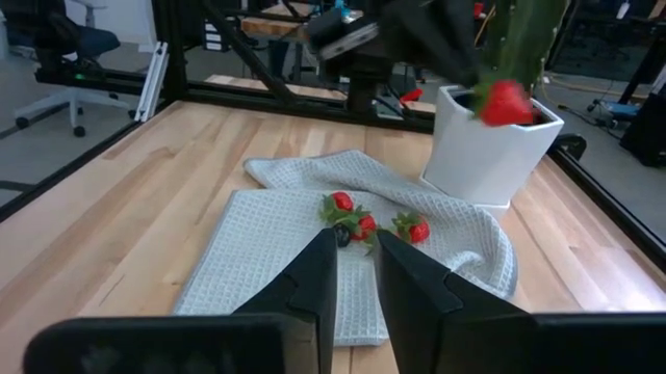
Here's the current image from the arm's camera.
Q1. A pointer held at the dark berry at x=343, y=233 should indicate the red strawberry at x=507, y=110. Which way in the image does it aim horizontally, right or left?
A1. Right.

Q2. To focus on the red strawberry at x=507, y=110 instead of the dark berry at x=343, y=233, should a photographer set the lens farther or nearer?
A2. Nearer.

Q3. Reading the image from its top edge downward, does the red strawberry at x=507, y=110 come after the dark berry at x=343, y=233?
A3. No.

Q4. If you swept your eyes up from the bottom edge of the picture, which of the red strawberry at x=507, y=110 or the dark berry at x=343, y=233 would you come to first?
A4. The dark berry.

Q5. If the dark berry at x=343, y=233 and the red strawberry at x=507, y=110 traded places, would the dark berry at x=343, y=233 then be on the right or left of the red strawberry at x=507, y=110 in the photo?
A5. Right.

